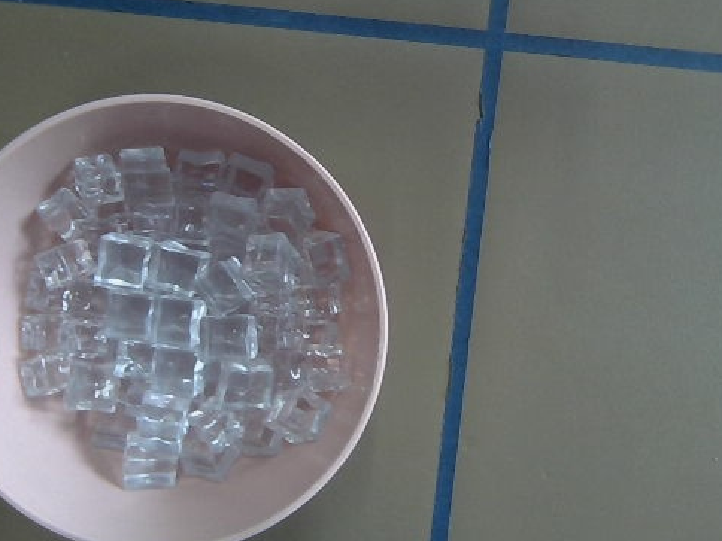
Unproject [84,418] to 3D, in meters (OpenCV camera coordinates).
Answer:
(-0.141, 0.075, 0.358)

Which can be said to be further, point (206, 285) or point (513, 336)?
point (513, 336)

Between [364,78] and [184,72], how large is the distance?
0.102 m

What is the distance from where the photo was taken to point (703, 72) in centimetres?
38.0

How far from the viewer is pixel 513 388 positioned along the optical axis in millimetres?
396

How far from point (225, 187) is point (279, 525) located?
0.657ft

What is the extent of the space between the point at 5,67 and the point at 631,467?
42.6 centimetres

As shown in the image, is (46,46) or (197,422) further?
(46,46)

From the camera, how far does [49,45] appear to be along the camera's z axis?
1.301 ft

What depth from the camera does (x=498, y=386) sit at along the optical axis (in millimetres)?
396

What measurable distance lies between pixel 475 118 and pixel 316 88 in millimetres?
91

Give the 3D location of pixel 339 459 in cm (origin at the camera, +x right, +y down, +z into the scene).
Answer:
(-0.9, 8.4, 30.7)

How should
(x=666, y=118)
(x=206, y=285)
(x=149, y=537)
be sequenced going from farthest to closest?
(x=666, y=118), (x=206, y=285), (x=149, y=537)

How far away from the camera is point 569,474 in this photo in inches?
15.63

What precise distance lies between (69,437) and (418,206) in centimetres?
22.0

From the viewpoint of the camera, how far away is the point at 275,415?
350mm

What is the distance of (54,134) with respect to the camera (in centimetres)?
30.8

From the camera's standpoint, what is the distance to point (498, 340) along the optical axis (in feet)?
1.294

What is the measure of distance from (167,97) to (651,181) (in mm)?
263

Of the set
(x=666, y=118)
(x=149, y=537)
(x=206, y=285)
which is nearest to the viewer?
(x=149, y=537)

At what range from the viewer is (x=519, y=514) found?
1.310 ft

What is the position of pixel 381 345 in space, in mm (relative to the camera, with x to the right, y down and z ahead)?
(9, 33, 301)

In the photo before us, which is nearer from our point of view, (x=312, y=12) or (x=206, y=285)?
(x=206, y=285)
